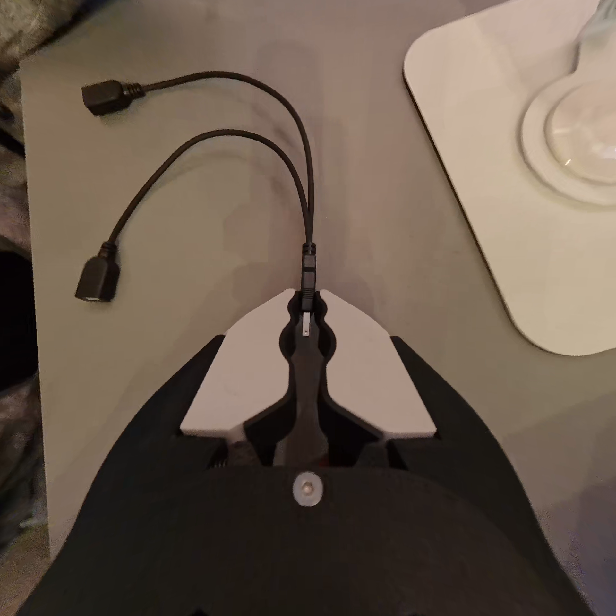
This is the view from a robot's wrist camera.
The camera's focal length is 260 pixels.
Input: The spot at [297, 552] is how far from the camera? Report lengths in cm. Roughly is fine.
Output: approximately 4cm
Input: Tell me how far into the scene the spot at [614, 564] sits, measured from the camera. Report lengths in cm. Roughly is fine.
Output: approximately 12cm
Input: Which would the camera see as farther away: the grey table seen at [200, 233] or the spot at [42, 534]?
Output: the spot at [42, 534]
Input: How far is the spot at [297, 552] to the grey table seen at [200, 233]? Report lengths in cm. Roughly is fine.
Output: approximately 17cm
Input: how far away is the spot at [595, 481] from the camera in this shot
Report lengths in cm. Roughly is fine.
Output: approximately 13cm
